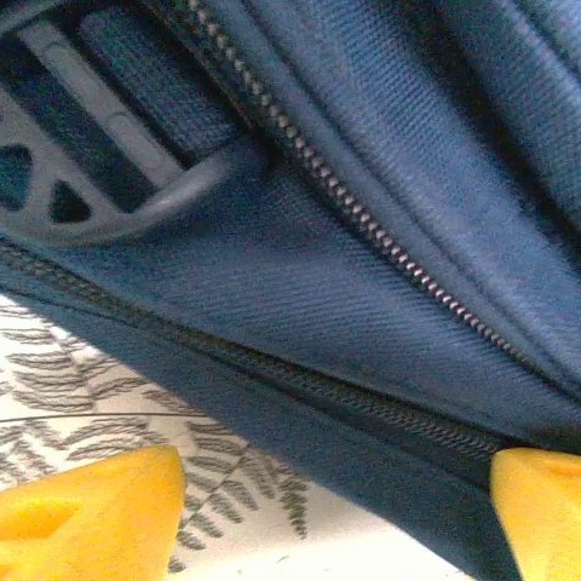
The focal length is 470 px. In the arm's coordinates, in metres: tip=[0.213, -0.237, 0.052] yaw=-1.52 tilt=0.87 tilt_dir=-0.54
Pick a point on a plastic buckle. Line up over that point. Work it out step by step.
Plastic buckle: pixel (64, 145)
Spot straight below the gripper: (338, 461)
Offset right in the image ≈ -0.057 m
Offset up in the image ≈ 0.048 m
Image right, in the arm's axes = (cos(yaw), sin(yaw)) = (cos(-1.52), sin(-1.52)) = (0.051, -0.999)
Image up, in the arm's axes = (-sin(yaw), cos(yaw)) = (0.999, 0.051)
Move = offset right · image right + offset up · image up = -0.057 · (0.051, -0.999) + 0.048 · (0.999, 0.051) = (0.045, 0.059) m
Goal = tip + move = (0.213, -0.237) + (0.045, 0.059) = (0.258, -0.178) m
Distance to move = √(0.045² + 0.059²) = 0.074 m
Lined up before moving (within 0.02 m)? 0.074 ≥ 0.02, so no
